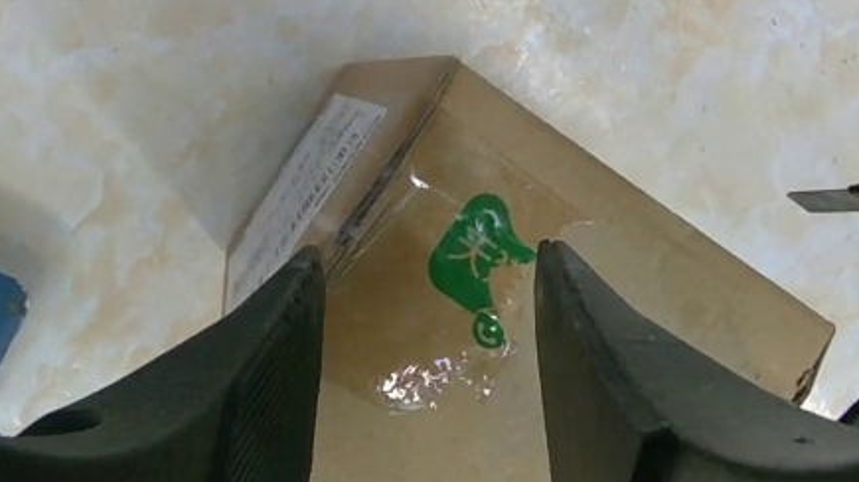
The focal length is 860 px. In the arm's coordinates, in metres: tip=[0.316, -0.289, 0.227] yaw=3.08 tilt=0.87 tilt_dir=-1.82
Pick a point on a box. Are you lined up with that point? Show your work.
Box: at (429, 180)
Where the gripper would land, going straight down: (403, 242)
Offset right in the image: about 0.005 m
Offset up in the image: about 0.013 m
Image right, in the arm's axes = (cos(yaw), sin(yaw)) = (cos(3.08), sin(3.08)) = (-0.998, 0.062)
Image up, in the arm's axes = (-sin(yaw), cos(yaw)) = (-0.062, -0.998)
Move = offset right * image right + offset up * image up = 0.005 * (-0.998, 0.062) + 0.013 * (-0.062, -0.998) = (-0.006, -0.013) m
Target = tip + move = (0.316, -0.289) + (-0.006, -0.013) = (0.310, -0.302) m
Length of the move = sqrt((-0.006)^2 + (-0.013)^2) = 0.014 m
Lined up (within 0.02 m)? 0.014 < 0.02, so yes
